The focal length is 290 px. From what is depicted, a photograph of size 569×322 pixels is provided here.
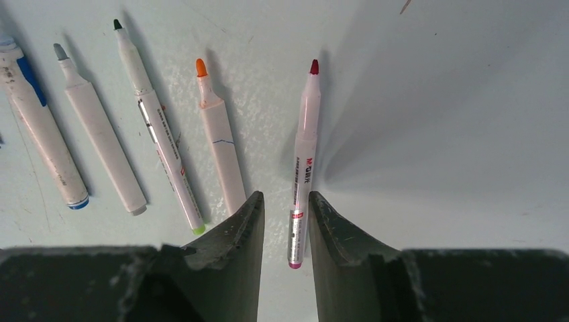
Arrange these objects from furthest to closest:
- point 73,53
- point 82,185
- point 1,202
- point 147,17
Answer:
1. point 1,202
2. point 82,185
3. point 73,53
4. point 147,17

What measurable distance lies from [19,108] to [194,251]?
0.161 metres

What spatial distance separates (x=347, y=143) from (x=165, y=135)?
0.095 meters

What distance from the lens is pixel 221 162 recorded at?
0.492ft

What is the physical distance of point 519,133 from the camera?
0.113 meters

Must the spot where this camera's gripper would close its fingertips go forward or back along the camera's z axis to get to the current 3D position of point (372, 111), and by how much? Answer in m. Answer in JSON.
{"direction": "back", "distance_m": 0.027}

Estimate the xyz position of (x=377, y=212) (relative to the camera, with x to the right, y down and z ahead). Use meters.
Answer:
(0.049, 0.028, 0.155)

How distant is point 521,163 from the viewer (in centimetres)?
12.0

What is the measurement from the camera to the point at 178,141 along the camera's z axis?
0.525 feet

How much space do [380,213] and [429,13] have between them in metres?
0.097

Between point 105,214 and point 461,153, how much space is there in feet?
0.808

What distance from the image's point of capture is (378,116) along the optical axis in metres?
0.123

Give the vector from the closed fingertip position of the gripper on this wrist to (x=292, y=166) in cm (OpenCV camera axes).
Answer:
(0.3, -1.5, 0.1)

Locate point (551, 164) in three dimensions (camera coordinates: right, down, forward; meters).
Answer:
(0.108, 0.001, 0.117)

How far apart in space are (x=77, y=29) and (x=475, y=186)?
0.200m

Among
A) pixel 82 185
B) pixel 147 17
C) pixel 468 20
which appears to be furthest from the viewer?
pixel 82 185

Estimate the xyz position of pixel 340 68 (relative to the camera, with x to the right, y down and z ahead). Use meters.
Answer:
(0.021, -0.037, 0.116)

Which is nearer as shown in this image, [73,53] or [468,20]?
[468,20]

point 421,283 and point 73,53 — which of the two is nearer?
point 421,283

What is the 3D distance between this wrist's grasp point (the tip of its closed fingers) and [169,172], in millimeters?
69

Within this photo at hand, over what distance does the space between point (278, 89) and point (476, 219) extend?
0.115 meters

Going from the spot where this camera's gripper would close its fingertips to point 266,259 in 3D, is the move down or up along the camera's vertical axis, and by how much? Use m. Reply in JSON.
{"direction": "down", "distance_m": 0.052}

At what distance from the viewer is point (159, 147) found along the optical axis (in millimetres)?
155

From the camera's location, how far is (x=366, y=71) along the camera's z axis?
114 millimetres

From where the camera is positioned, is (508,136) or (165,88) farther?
(165,88)

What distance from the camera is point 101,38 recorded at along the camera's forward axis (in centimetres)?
13.5

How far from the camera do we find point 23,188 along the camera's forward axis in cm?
23.6
